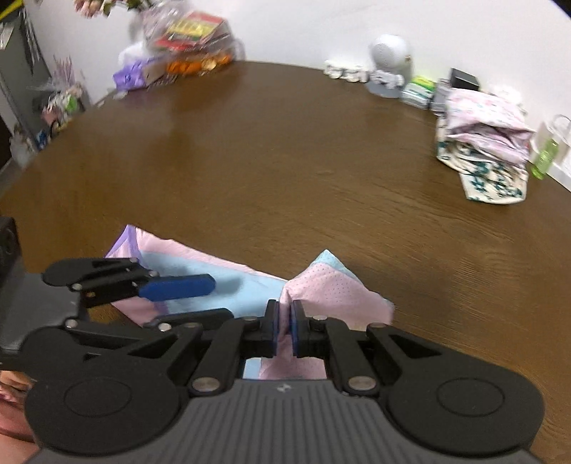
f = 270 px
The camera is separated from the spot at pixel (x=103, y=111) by 57.2 centimeters.
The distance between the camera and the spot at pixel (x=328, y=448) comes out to 3.7 centimeters.
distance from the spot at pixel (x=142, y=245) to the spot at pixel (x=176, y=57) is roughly 57.6 centimeters
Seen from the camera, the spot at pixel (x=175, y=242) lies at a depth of 29.3 centimeters.
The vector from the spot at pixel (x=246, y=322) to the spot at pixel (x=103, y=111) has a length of 81.1 centimeters.
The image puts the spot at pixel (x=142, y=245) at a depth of 29.4 centimeters.
